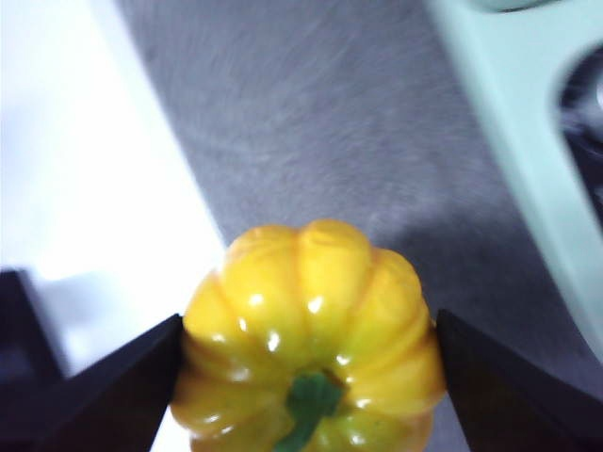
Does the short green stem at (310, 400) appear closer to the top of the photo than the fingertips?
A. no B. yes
A
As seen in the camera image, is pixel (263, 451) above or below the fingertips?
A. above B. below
B
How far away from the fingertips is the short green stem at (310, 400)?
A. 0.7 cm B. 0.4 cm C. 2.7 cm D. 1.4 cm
C
